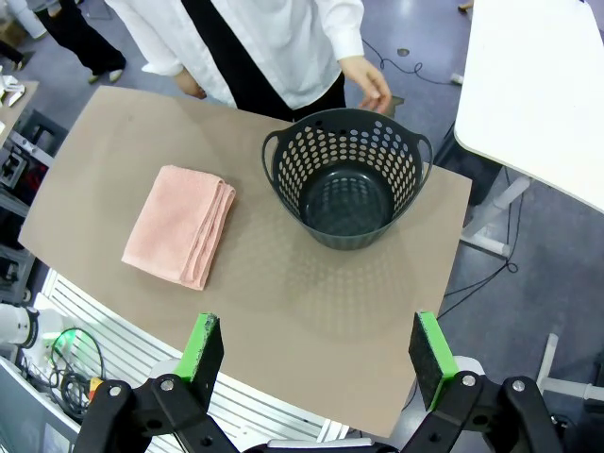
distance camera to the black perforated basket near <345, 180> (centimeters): 74.8
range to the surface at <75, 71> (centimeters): 233.1
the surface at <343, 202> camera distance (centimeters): 74.0
